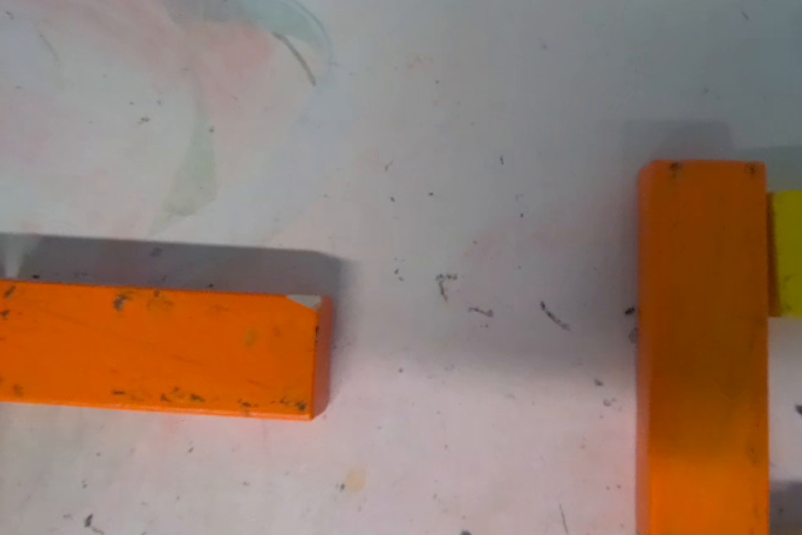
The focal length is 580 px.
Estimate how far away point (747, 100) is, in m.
0.159
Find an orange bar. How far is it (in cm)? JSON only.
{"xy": [701, 255], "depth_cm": 14.3}
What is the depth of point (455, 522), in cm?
15.4
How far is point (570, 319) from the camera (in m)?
0.157
